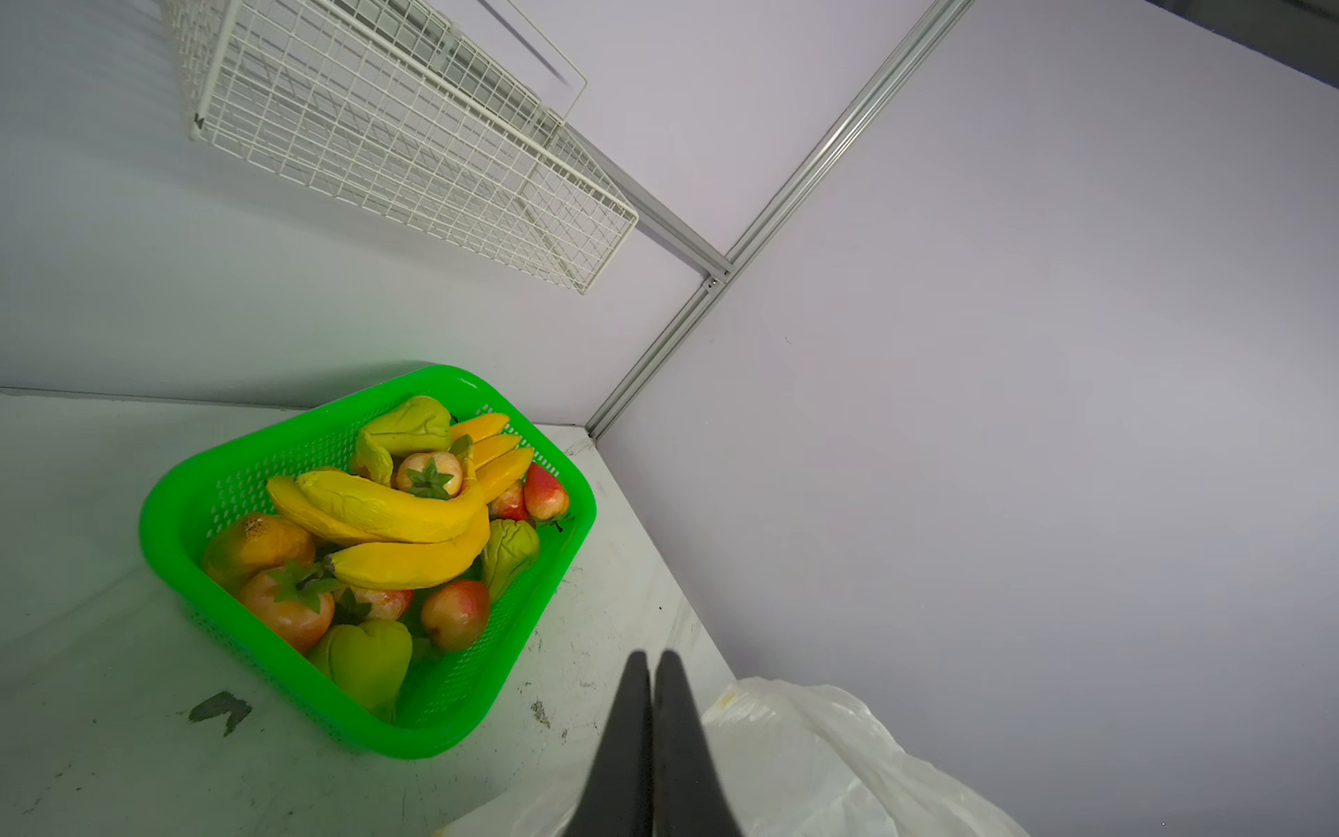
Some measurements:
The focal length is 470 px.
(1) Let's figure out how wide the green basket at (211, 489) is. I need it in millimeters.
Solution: 264 millimeters
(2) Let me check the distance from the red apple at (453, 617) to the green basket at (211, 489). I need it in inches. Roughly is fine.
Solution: 8 inches
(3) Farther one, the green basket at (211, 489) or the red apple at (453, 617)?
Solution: the red apple
